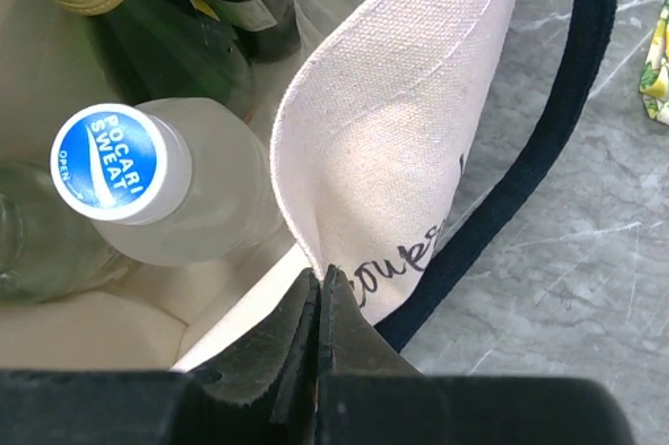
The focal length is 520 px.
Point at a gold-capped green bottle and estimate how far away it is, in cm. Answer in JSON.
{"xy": [162, 42], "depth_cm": 20.5}
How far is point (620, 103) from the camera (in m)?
0.343
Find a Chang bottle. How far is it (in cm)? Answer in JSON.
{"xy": [1, 232], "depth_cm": 18.3}
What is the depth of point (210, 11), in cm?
22.7
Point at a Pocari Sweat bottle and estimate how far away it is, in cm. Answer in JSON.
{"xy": [167, 174], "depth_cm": 13.0}
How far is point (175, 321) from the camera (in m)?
0.323
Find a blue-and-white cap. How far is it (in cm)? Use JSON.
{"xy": [121, 166], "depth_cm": 12.9}
